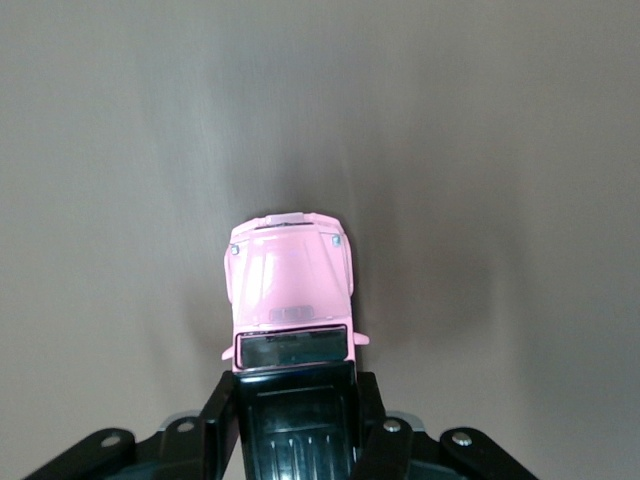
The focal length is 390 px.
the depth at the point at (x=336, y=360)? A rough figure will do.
141 mm.
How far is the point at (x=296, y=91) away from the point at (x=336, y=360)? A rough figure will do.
110 mm.
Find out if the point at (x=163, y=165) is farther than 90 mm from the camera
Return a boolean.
True
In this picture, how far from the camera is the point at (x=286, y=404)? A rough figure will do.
138 mm.
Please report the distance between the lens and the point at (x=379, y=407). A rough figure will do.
130 mm.
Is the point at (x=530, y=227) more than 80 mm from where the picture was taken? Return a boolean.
True
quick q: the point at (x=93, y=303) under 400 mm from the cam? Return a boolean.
True
